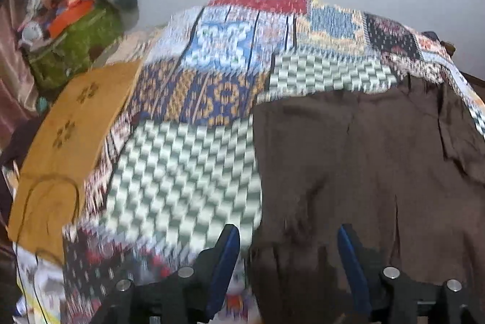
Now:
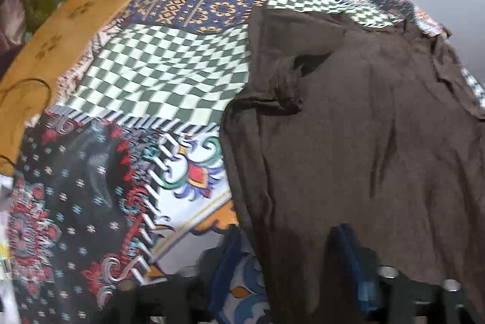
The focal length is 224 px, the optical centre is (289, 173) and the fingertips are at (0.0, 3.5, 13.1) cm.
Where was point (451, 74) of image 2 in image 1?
[459, 133]
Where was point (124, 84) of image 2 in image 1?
[150, 202]
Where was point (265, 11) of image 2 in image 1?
[268, 108]
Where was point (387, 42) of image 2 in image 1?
[392, 114]
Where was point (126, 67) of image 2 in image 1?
[146, 178]
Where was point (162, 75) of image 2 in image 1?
[182, 187]
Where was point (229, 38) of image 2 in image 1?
[238, 136]
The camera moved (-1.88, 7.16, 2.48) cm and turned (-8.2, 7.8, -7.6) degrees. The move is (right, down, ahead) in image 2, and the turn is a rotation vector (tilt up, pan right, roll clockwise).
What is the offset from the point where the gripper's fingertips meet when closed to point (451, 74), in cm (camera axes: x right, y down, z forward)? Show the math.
Match in image 1: (459, 133)
Lens distortion: too large to triangulate
Depth by eye ≈ 19.7 cm
Right of the camera ≈ 19.4 cm
Down from the camera ≈ -11.8 cm
From the fingertips = (right, down, depth) - fingertips = (19.4, -11.8, 19.7) - (0.0, 3.5, 13.1) = (19.4, -15.3, 6.6) cm
If I closed now, would that point be between the fingertips? no
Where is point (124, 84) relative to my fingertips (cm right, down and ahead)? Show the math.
Match in image 1: (150, 202)
Lens distortion: too large to triangulate
Depth by eye ≈ 17.0 cm
Right of the camera ≈ -16.9 cm
Down from the camera ≈ -9.1 cm
From the fingertips = (right, down, depth) - fingertips = (-16.9, -9.1, 17.0) - (0.0, 3.5, 13.1) = (-16.9, -12.6, 3.9) cm
If I closed now, would that point be between the fingertips? no
